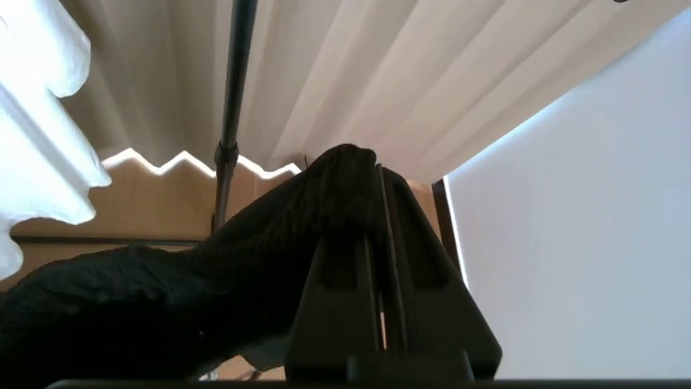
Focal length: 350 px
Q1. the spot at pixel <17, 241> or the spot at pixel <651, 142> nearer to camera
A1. the spot at pixel <651, 142>

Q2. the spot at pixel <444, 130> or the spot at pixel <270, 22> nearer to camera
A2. the spot at pixel <270, 22>

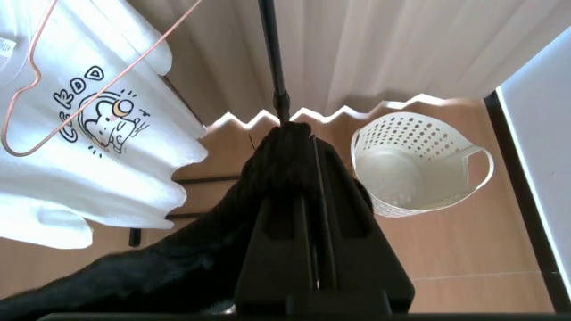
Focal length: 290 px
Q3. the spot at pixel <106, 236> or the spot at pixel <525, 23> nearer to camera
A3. the spot at pixel <525, 23>

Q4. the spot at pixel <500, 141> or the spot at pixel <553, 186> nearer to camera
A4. the spot at pixel <553, 186>

